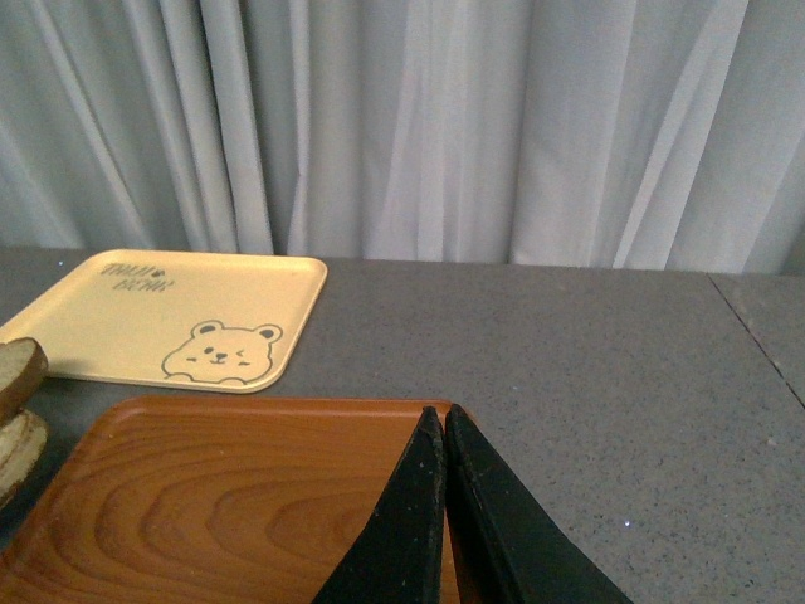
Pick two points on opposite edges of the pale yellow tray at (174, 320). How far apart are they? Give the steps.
Actual size ≈ 30.9 cm
Edge pixels: (18, 313), (304, 326)
Size in the image = sqrt((304 - 18)^2 + (326 - 313)^2) = 286 px
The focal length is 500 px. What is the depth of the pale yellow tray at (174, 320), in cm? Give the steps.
Depth = focal length * actual size / size in the image = 500 * 30.9 / 286 = 54.0 cm
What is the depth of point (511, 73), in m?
0.520
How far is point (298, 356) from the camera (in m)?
0.485
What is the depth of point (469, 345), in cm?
49.7
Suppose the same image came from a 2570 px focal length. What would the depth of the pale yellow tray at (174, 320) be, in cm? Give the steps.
Depth = focal length * actual size / size in the image = 2570 * 30.9 / 286 = 277.7 cm
